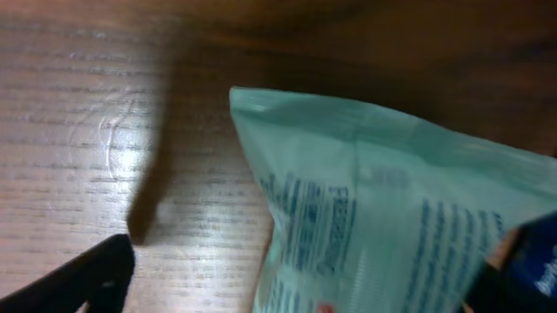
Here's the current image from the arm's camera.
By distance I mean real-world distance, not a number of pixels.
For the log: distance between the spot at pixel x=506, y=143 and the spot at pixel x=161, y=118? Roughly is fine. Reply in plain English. Straight line: 11 cm.
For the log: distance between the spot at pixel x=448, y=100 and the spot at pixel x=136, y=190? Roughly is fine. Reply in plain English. Straight line: 11 cm.
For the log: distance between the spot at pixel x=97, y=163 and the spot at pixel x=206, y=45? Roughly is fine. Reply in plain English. Straight line: 5 cm.
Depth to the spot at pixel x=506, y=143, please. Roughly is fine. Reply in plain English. Close to 10 cm.
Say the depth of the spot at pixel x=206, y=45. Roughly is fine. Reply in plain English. The camera is 8 cm from the spot at pixel x=206, y=45.
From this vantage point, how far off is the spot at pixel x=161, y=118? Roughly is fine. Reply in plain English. Somewhere near 9 cm.
